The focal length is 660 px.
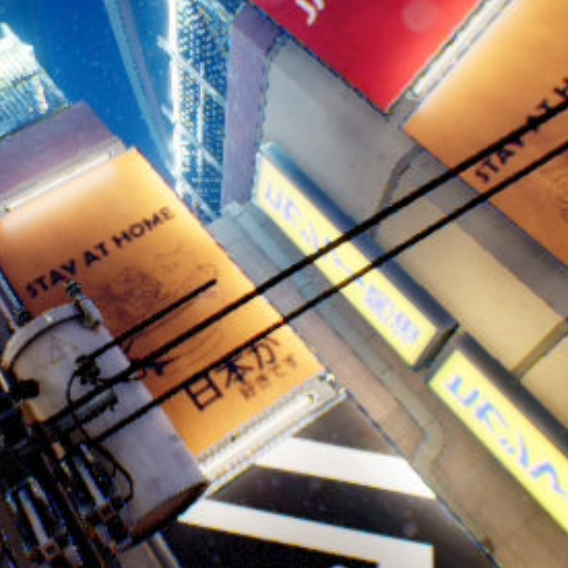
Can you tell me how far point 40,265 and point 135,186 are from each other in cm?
181

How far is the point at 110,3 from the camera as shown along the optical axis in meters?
26.0

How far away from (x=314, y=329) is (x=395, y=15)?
5.62 meters

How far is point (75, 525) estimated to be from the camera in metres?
4.89

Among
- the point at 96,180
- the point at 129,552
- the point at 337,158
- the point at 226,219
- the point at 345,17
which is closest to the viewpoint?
the point at 129,552

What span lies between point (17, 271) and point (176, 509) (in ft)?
15.8

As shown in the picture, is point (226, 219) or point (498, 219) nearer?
point (498, 219)

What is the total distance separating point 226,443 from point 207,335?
1311mm

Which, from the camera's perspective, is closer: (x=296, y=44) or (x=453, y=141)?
(x=453, y=141)

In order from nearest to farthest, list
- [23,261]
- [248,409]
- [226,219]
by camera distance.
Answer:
[248,409]
[23,261]
[226,219]

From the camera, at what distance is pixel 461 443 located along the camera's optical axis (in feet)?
39.4

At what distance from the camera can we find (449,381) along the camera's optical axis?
1153cm

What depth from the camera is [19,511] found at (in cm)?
323

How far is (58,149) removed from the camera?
31.9ft

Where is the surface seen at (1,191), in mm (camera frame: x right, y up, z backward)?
(-4251, 1388, -9234)

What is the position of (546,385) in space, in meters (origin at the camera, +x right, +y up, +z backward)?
(3.50, -1.37, -10.19)

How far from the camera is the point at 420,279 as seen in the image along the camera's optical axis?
36.6 ft

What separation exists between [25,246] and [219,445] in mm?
3713

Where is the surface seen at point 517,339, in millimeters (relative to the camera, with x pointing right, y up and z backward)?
(3126, -747, -10129)

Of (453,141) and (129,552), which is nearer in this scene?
(129,552)

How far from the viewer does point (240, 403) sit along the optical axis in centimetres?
791

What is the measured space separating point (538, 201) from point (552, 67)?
1699 mm

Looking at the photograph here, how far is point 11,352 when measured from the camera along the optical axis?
4.63 meters
